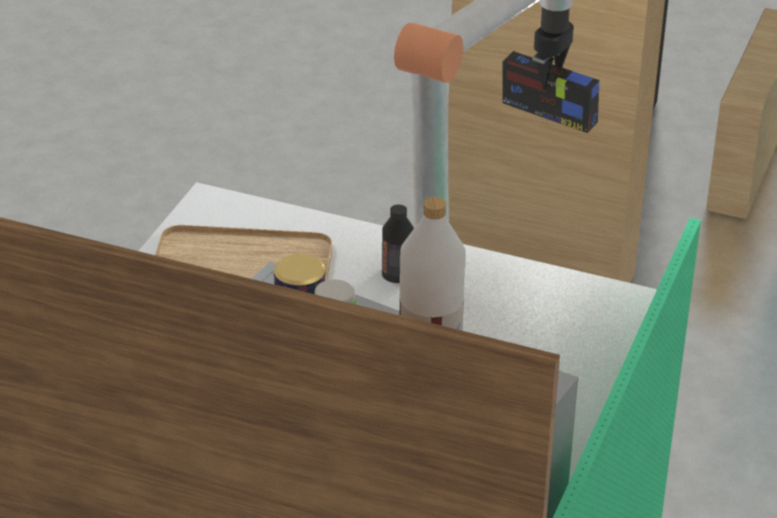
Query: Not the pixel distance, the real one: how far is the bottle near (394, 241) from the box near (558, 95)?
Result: 1.3 feet.
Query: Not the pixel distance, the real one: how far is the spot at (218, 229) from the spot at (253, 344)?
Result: 3.3 feet.
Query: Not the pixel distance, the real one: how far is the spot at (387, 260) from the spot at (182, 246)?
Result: 1.3 feet.
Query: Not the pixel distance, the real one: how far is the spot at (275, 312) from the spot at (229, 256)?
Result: 3.2 feet.
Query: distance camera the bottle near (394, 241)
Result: 11.1 feet.
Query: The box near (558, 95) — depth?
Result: 11.2 feet.
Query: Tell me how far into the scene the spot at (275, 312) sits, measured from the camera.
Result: 8.2 feet.
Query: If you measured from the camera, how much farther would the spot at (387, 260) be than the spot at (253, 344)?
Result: 2.8 feet.
